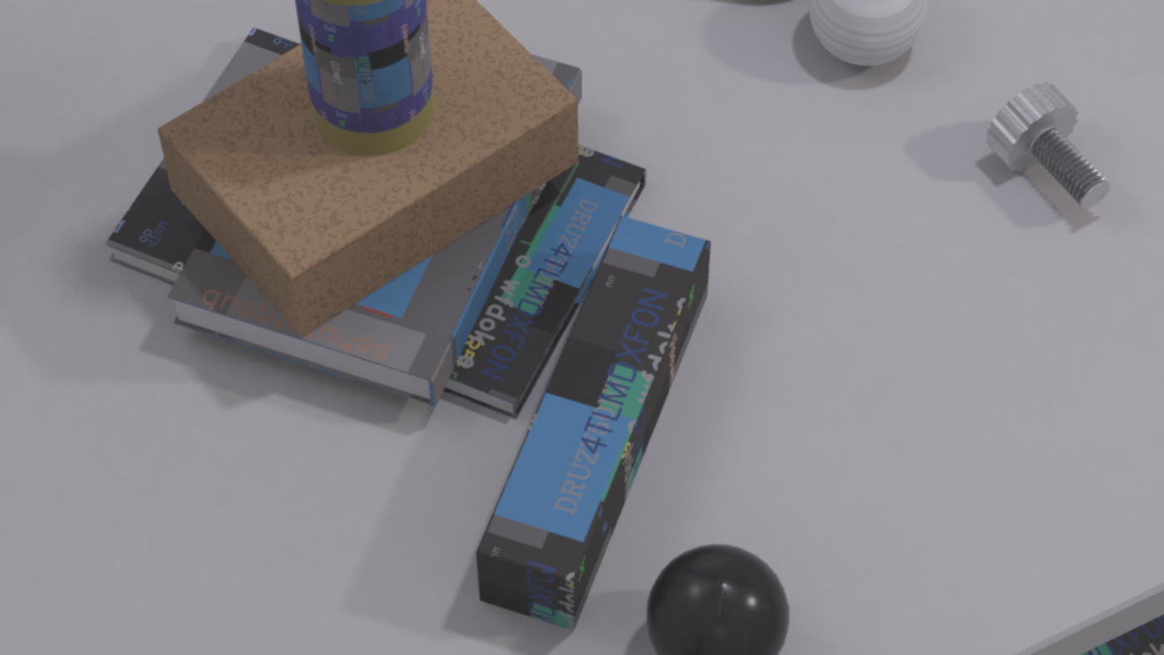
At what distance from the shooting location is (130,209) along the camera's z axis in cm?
109.2

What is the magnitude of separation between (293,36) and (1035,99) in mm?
334

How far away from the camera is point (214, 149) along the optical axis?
1.030m

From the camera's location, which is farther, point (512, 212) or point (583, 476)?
point (512, 212)

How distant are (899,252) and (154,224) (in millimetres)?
318

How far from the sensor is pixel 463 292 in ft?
3.425

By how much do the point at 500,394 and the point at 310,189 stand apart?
11.3 centimetres

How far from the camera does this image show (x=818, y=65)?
3.776 ft

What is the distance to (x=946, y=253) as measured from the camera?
1.093m

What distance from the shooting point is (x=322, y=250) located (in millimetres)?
1003

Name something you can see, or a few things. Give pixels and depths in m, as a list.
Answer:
- ball [717,604]: 0.942 m
- box [363,207]: 1.014 m

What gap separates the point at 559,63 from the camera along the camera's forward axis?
3.643 feet

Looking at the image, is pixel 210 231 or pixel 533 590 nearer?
pixel 533 590

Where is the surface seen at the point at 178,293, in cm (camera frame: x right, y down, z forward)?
(-16.5, -1.4, 104.4)

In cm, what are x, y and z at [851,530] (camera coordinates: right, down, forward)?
(10.8, 8.1, 101.9)

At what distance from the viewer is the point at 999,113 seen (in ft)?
3.593

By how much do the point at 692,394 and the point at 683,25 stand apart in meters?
0.198

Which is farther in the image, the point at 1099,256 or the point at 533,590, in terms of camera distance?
the point at 1099,256
